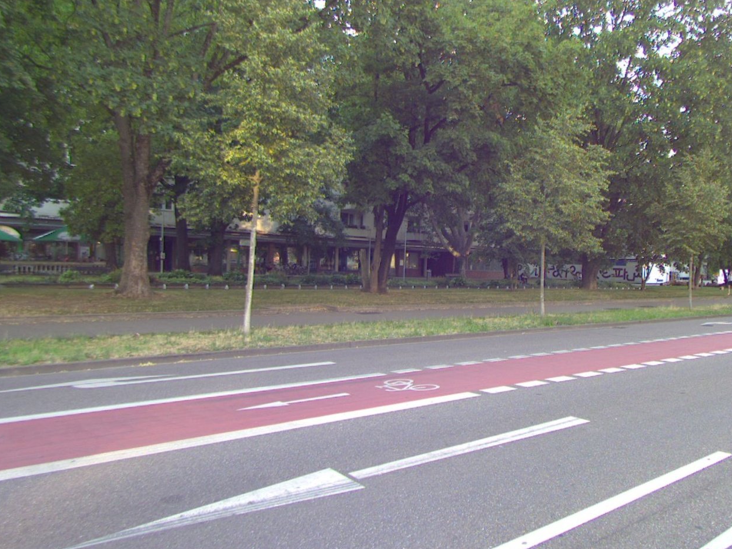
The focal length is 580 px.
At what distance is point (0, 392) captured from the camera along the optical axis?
7562mm

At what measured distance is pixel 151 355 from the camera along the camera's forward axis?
10.1m

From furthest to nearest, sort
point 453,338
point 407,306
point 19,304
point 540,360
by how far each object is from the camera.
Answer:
point 407,306
point 19,304
point 453,338
point 540,360

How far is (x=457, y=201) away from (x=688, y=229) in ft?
36.1

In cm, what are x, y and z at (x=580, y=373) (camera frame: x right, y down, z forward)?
(330, 147, 872)

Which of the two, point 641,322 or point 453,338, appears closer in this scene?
point 453,338

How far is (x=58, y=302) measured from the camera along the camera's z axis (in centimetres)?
1621

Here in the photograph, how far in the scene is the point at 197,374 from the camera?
8.81 metres

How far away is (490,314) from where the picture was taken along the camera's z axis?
1912 centimetres

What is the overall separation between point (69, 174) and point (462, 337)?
12.9 metres

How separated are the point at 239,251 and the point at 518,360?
50.7 m

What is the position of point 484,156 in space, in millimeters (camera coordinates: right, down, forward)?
(3894, -3711, 18804)

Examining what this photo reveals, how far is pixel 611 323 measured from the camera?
712 inches

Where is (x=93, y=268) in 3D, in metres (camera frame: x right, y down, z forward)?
(-14.77, -0.29, 33.15)

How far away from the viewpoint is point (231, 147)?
40.1 ft

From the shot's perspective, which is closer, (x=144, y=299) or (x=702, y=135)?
(x=144, y=299)

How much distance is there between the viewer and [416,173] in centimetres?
1763

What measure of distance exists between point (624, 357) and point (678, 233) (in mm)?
16903

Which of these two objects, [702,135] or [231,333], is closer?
[231,333]

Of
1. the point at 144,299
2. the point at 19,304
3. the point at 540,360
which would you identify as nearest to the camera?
the point at 540,360

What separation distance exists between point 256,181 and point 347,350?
3.99 m

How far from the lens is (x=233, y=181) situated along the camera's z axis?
1172 centimetres

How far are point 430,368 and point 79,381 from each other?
16.4 feet
